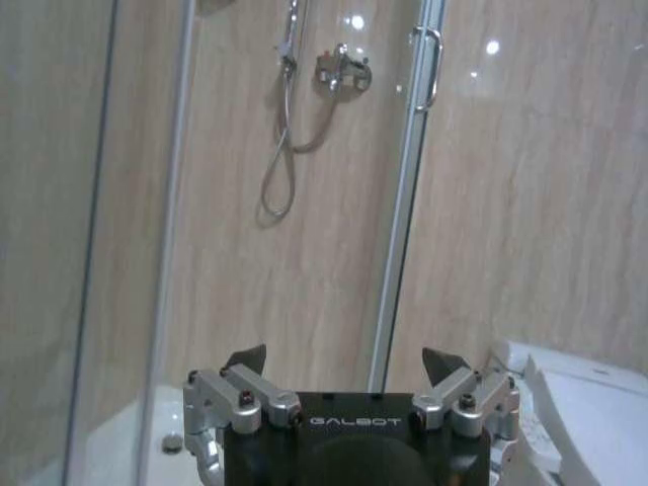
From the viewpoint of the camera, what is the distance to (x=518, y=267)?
1.210 meters

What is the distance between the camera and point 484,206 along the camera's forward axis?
122.1 centimetres

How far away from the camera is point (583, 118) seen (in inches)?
46.72

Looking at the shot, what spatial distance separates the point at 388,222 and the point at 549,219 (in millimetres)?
707

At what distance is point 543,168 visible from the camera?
120.1 cm

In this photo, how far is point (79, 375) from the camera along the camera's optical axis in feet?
1.633

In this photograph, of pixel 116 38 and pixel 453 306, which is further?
pixel 453 306

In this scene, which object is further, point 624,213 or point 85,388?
point 624,213

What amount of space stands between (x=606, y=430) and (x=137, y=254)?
135.5 centimetres

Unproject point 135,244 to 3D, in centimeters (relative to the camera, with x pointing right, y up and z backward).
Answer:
(-63.0, -0.3, -107.3)

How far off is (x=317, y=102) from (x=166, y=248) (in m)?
0.858

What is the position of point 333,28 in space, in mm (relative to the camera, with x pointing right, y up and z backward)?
(18, 614, -1265)

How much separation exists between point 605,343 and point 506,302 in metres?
0.356

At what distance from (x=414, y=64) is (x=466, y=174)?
1.649 ft

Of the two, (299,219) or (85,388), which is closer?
(85,388)

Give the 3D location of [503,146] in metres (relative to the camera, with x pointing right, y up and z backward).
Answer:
(0.641, 0.267, -1.214)

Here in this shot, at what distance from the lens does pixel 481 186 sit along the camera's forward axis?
4.009ft

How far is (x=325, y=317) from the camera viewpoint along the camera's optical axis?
4.186 feet

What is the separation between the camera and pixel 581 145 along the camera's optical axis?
1.187 meters

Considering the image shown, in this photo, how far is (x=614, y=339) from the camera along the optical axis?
117.8 centimetres

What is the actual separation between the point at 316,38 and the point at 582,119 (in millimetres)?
996
